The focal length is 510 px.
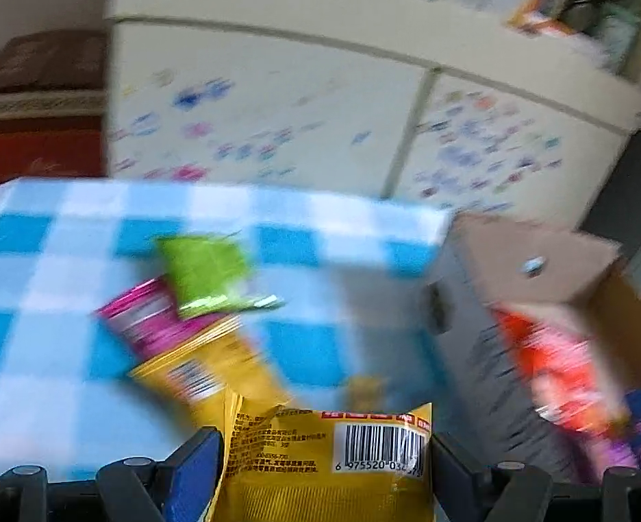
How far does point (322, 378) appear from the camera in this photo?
0.996ft

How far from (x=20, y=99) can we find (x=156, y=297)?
0.388 m

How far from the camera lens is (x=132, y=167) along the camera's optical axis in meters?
0.423

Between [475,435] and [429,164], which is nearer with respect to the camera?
[475,435]

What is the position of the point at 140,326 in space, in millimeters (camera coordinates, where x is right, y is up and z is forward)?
(-108, -38, 289)

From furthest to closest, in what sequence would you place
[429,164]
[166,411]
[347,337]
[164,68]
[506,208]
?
1. [506,208]
2. [429,164]
3. [164,68]
4. [347,337]
5. [166,411]

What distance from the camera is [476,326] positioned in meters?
0.298

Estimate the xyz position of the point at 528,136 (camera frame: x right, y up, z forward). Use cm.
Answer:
(20.7, 12.9, 47.3)

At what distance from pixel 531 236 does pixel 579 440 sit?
183 mm

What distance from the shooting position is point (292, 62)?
39.1cm

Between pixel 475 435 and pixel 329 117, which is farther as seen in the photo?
pixel 329 117

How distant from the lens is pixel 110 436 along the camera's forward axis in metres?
0.241

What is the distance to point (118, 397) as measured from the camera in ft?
0.855

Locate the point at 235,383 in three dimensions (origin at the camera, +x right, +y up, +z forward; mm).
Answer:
(-45, -64, 261)

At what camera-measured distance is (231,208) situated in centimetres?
42.3

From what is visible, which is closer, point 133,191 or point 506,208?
point 133,191

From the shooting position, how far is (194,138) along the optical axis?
418 millimetres

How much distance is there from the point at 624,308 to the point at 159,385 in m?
0.377

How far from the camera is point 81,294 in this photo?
313 mm

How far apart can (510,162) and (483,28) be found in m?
0.150

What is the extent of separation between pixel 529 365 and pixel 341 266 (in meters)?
0.164

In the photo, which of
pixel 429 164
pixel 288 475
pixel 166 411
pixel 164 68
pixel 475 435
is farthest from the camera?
pixel 429 164
